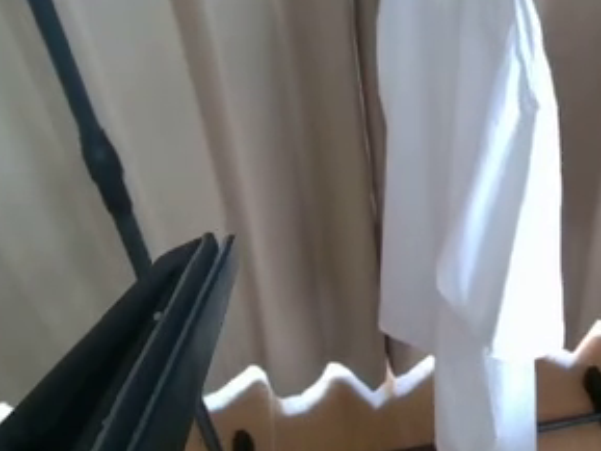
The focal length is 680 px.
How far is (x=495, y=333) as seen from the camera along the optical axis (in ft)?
1.789

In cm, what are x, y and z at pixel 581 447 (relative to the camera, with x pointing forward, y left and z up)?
(123.4, -56.0, -44.6)

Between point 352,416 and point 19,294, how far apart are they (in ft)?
2.197

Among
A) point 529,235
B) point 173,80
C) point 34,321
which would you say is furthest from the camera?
point 34,321

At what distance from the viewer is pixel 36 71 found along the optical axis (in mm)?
987

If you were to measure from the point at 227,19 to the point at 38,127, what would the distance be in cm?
32.7

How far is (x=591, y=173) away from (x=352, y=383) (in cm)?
69.4

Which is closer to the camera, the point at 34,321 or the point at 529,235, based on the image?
the point at 529,235

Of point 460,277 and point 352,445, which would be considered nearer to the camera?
point 460,277

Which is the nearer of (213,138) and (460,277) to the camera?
(460,277)

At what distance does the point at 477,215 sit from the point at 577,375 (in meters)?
1.014

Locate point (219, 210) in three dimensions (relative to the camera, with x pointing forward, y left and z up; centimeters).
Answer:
(112.6, 12.2, 2.1)

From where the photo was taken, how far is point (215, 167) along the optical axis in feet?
3.512

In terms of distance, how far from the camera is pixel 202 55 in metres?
0.947

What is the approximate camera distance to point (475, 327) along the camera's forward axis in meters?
0.579

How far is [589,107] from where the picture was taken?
40.69 inches

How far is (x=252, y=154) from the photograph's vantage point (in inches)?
41.30

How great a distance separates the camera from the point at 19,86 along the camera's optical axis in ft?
3.280

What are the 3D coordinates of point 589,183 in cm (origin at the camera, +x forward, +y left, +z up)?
(113.4, -51.7, 7.7)

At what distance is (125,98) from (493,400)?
64.6 cm

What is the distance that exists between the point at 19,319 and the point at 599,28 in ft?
3.591

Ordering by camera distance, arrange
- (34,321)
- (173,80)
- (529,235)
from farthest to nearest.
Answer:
(34,321) > (173,80) > (529,235)

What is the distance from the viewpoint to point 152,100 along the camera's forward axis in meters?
0.998
